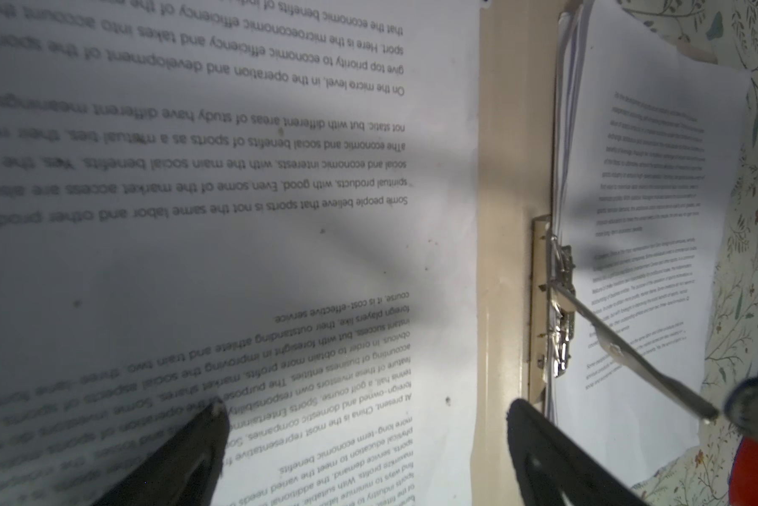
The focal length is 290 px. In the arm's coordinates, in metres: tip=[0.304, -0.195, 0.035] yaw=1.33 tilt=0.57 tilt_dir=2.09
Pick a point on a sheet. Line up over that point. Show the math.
Sheet: at (218, 162)
Where the gripper would land: (344, 390)
Gap right in the image ≈ -0.040 m
Gap up in the image ≈ 0.078 m
Image right, in the arm's axes = (cos(yaw), sin(yaw)) = (cos(1.33), sin(1.33)) = (0.238, 0.971)
Image up, in the arm's axes = (-sin(yaw), cos(yaw)) = (-0.971, 0.238)
Move = gap right × image right + gap up × image up = -0.040 × (0.238, 0.971) + 0.078 × (-0.971, 0.238) = (-0.085, -0.020) m
Target = tip + move = (0.304, -0.195) + (-0.085, -0.020) = (0.219, -0.215) m
Length of the move = √((-0.085)² + (-0.020)²) = 0.087 m
Lined up already (within 0.02 m)? 0.087 ≥ 0.02, so no
